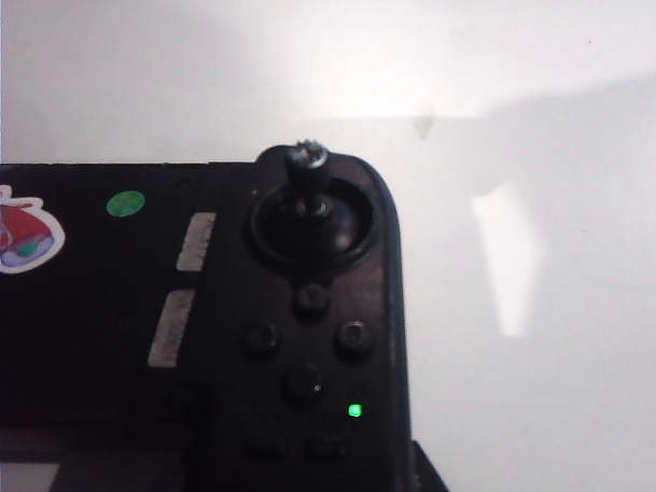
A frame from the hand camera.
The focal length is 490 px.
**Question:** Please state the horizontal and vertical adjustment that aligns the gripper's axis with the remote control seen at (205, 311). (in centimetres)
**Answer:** Move 1.9 cm to the left and 2.3 cm up.

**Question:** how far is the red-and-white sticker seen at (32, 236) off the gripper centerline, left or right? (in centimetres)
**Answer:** Around 7.2 cm to the left.

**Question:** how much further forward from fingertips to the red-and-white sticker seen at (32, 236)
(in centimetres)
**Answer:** About 4.4 cm along the axis.

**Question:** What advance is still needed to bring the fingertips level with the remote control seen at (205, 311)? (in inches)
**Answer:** 0.5 in forward.

